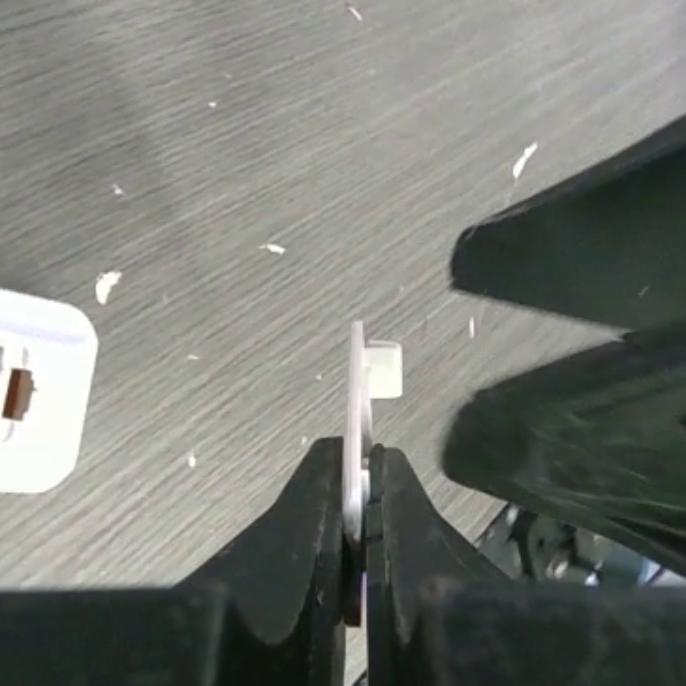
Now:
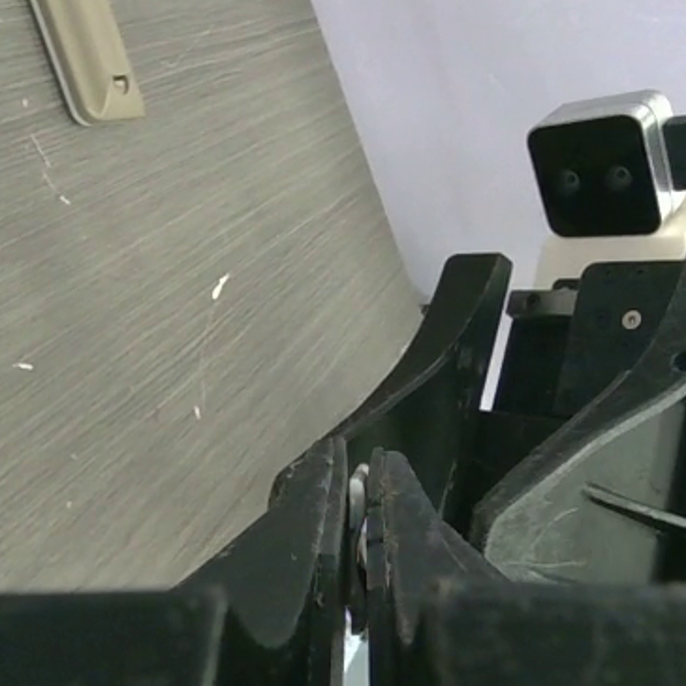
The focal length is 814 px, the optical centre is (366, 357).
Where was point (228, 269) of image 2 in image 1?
[536, 138]
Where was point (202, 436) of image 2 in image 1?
[471, 360]
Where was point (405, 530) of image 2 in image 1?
on the gripper
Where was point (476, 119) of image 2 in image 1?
out of view
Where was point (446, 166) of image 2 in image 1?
out of view
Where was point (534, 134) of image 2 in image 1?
moved
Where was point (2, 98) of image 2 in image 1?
out of view
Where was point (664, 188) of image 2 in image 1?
out of view
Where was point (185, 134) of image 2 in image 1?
out of view
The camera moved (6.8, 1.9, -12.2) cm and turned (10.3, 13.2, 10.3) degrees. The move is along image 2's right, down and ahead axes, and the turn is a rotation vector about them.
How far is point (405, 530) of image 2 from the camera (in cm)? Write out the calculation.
Same point in image 1: it moves with the camera, so can't triangulate
Estimated depth: about 9.7 cm
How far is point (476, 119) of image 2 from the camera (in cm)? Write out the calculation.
Same point in image 1: out of view, so can't triangulate
Estimated depth: about 73.5 cm
